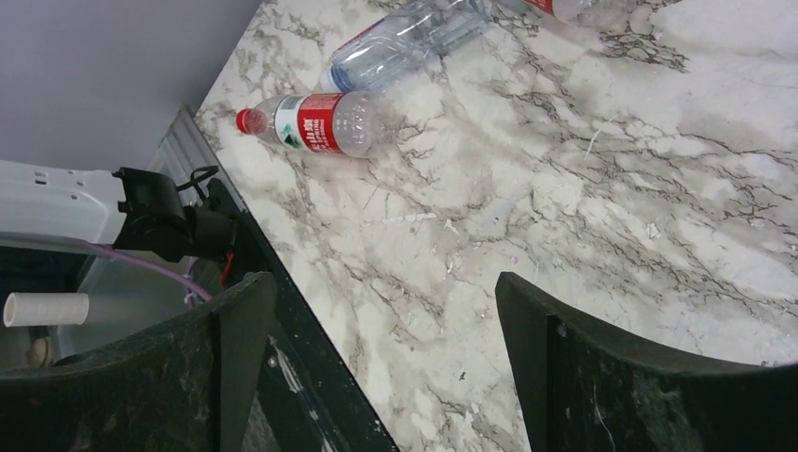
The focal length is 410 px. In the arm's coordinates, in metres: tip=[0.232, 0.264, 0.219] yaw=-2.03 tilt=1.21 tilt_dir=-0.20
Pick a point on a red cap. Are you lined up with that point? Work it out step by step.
Red cap: pixel (245, 112)
Where the gripper would land, going straight down: (539, 306)
Offset right in the image ≈ -0.319 m
Offset up in the image ≈ 0.245 m
Image right, in the arm's axes = (cos(yaw), sin(yaw)) = (cos(-2.03), sin(-2.03)) = (-0.443, -0.896)
Image up, in the arm's axes = (-sin(yaw), cos(yaw)) = (0.896, -0.443)
Move = offset right × image right + offset up × image up = -0.319 × (-0.443, -0.896) + 0.245 × (0.896, -0.443) = (0.361, 0.177) m
New position = tip + move = (0.232, 0.264) + (0.361, 0.177) = (0.593, 0.441) m
Distance to move = √(0.361² + 0.177²) = 0.402 m
Lined up (within 0.02 m)? 0.402 ≥ 0.02, so no
